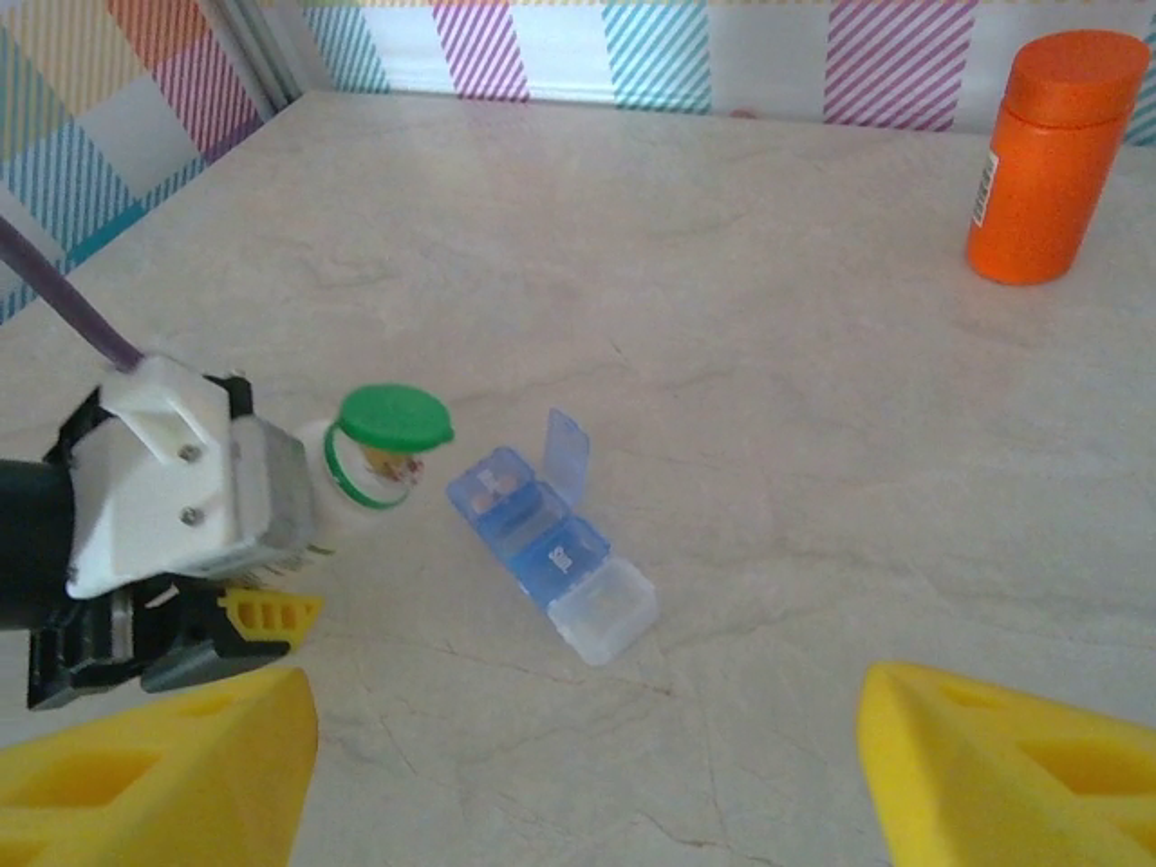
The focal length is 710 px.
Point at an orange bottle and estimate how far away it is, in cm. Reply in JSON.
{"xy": [1052, 159], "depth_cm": 32.1}
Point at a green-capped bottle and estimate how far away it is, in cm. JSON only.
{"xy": [371, 461], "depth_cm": 24.5}
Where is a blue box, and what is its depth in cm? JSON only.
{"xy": [551, 557], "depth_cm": 30.7}
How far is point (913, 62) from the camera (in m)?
0.46
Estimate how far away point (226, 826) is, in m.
0.07
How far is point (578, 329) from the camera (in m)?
0.43
